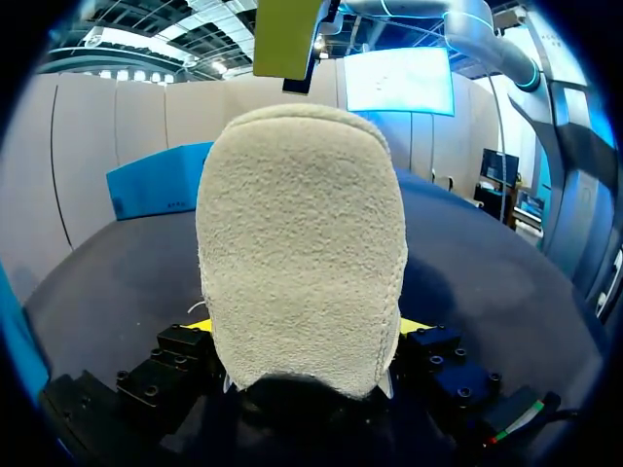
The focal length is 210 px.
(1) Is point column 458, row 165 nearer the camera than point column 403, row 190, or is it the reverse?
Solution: point column 403, row 190
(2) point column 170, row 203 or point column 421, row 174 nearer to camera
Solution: point column 170, row 203
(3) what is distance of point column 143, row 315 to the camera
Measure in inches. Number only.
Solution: 5.1
